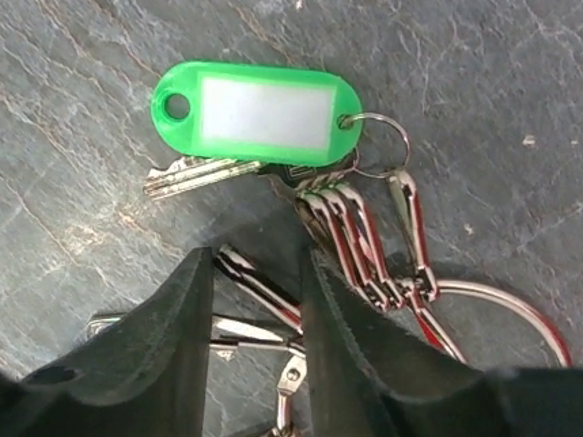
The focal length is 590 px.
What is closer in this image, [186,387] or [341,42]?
[186,387]

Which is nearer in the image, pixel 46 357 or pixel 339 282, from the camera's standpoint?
pixel 339 282

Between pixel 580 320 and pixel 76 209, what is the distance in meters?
0.137

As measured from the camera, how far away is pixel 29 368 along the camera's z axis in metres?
0.165

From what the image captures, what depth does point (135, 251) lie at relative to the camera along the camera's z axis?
151mm

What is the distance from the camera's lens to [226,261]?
0.496 ft

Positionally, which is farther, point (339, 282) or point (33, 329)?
point (33, 329)

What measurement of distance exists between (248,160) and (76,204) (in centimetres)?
4.6

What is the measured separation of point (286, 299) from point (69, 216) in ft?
0.196

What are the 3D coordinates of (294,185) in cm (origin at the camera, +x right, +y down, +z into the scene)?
(0.0, -0.8, 14.5)

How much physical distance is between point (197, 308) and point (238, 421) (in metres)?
0.075

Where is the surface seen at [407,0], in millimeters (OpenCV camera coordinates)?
(25, -48, 128)

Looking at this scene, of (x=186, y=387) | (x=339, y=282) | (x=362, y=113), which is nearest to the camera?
(x=186, y=387)

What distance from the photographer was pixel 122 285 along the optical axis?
15.5 centimetres

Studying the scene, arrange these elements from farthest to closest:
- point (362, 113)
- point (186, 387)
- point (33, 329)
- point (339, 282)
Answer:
1. point (33, 329)
2. point (362, 113)
3. point (339, 282)
4. point (186, 387)

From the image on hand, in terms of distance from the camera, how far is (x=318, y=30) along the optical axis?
0.131m

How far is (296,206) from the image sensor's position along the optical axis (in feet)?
0.480

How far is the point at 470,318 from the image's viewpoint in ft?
0.529

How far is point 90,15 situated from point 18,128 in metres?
0.033

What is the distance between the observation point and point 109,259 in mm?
152

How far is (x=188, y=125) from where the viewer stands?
134 mm

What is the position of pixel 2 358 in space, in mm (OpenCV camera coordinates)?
(-82, 40, 164)

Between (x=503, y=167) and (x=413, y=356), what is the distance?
0.253 feet
